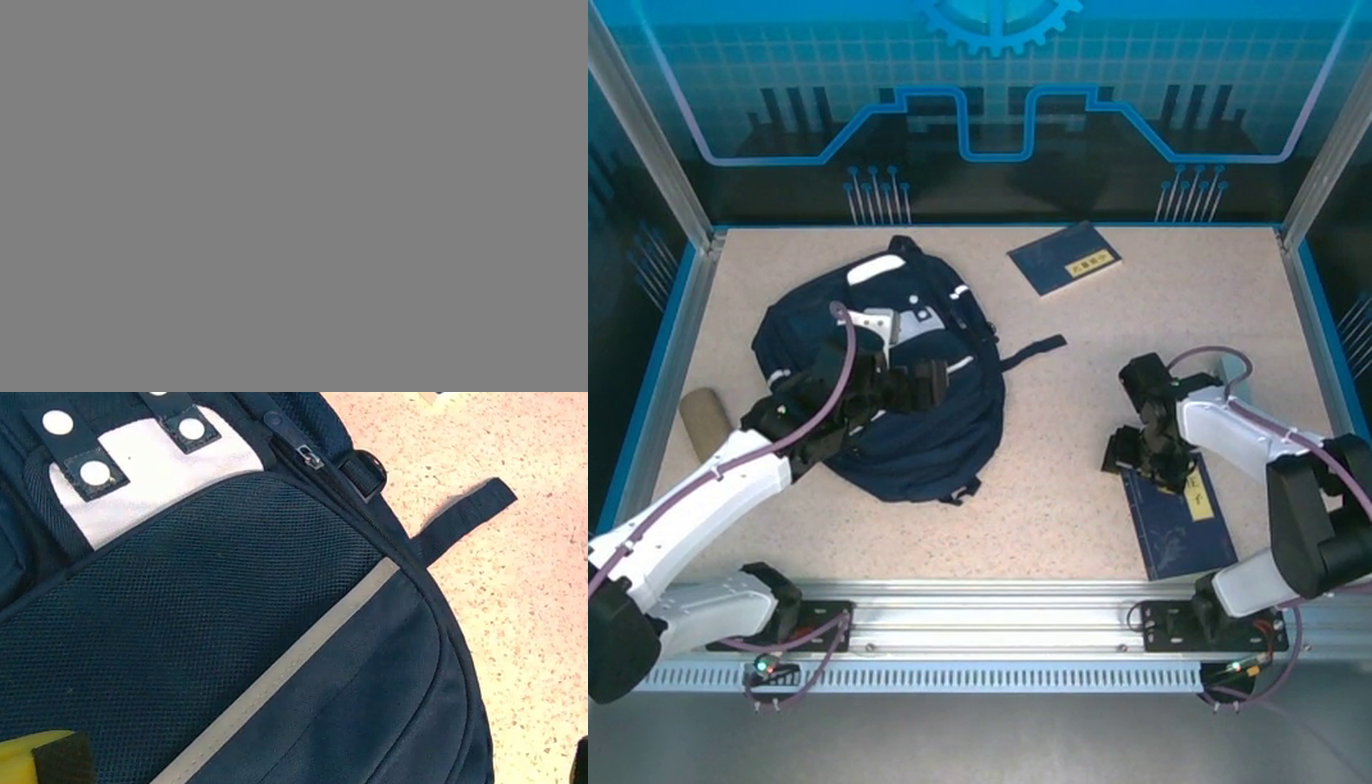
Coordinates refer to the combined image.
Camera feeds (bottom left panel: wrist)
* **the dark backpack strap at [461, 515] approach-axis distance ahead of gripper:** 11.2 inches
* **sideways move to the dark backpack strap at [461, 515]:** Right: 3.9 inches
